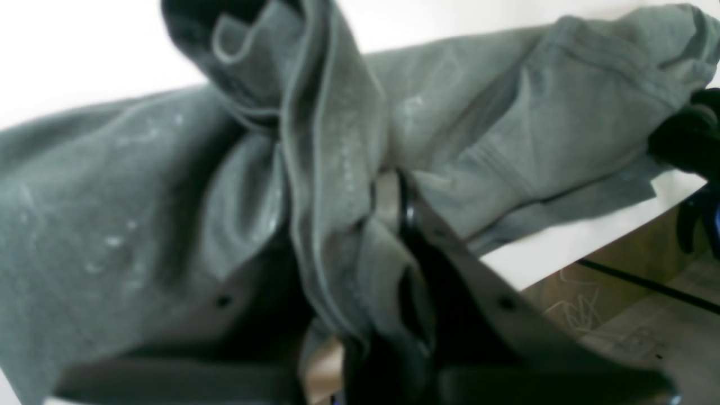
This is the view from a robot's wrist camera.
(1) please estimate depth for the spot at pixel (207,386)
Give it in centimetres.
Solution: 4.0
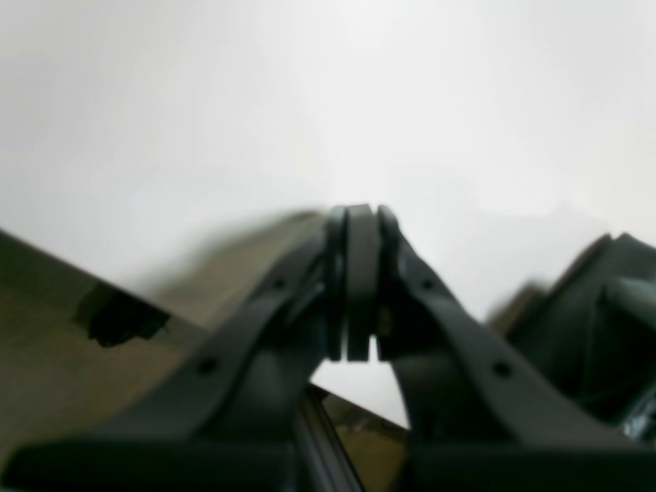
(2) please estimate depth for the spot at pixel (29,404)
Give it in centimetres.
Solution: 88.5
